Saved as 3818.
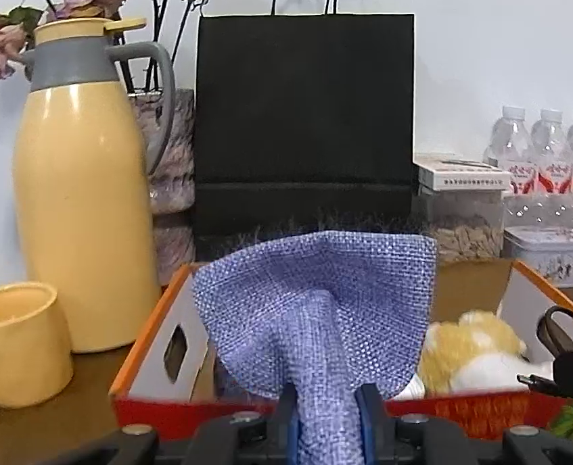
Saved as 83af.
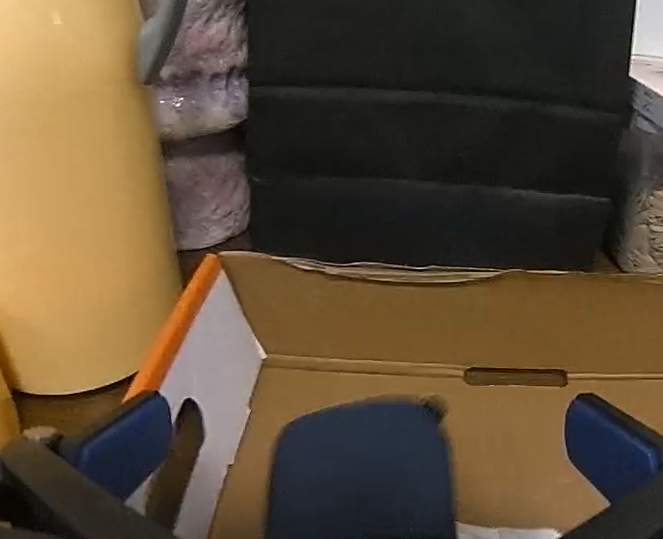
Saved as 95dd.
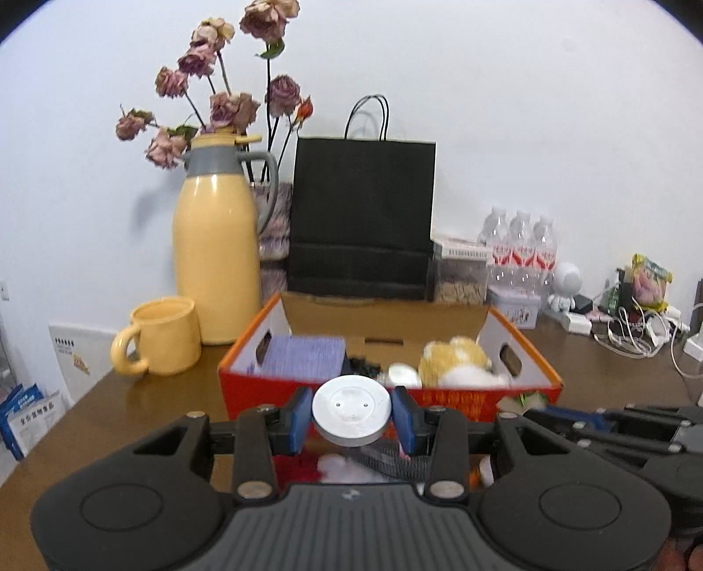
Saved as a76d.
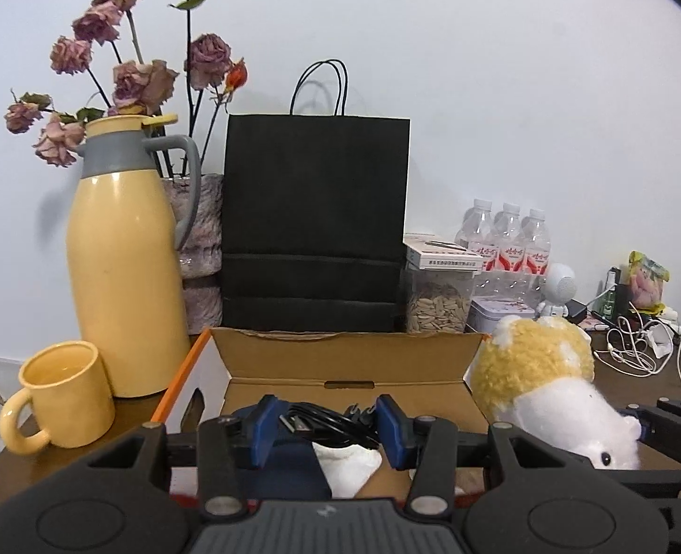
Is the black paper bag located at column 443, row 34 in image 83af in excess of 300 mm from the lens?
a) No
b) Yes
b
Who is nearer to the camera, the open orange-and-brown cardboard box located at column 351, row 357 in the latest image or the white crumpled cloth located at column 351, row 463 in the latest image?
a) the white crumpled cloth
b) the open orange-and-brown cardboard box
a
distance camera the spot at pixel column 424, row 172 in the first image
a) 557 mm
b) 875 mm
a
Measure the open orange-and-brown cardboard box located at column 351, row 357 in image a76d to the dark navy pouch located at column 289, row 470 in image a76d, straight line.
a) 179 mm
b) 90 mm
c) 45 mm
a
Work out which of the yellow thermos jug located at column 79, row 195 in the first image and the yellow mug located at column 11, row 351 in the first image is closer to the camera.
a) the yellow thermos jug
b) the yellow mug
b
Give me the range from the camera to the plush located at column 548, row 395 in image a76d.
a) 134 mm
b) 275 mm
a
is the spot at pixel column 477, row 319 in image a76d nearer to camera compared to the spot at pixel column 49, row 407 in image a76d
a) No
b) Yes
a
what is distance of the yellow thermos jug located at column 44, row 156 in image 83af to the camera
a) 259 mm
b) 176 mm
a
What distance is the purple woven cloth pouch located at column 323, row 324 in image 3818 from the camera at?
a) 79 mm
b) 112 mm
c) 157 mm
c
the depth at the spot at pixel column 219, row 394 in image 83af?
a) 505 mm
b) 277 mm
b
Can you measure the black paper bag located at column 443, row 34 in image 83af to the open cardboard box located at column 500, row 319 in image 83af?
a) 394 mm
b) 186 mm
b
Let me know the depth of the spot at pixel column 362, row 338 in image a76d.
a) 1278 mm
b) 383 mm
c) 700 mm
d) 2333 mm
b
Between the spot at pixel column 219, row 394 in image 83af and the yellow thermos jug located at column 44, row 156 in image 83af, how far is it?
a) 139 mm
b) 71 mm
a
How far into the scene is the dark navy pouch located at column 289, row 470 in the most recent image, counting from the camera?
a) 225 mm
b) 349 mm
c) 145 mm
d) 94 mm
a
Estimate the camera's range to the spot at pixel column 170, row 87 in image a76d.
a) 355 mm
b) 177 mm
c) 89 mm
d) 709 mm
a
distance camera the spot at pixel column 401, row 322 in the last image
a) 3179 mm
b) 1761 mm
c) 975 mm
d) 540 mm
d
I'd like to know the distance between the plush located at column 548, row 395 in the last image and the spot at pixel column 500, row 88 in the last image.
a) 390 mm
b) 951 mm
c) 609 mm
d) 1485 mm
c
